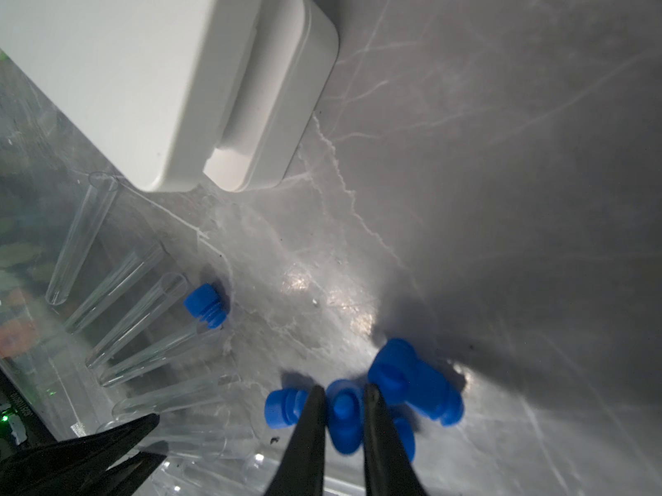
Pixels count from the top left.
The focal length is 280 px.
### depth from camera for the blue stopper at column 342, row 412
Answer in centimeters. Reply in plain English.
The blue stopper at column 342, row 412 appears at a camera distance of 8.3 centimeters.

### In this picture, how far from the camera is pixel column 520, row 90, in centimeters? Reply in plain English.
Seen from the camera, pixel column 520, row 90 lies at a depth of 7.8 centimeters.

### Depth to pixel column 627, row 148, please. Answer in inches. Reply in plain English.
From the lens, pixel column 627, row 148 is about 2.8 inches away.

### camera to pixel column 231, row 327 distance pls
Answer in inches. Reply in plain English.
The distance between the lens and pixel column 231, row 327 is 6.2 inches.

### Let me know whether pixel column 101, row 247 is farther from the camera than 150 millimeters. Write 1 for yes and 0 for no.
1

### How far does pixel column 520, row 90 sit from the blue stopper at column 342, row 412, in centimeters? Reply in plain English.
The blue stopper at column 342, row 412 and pixel column 520, row 90 sit about 10.1 centimeters from each other.

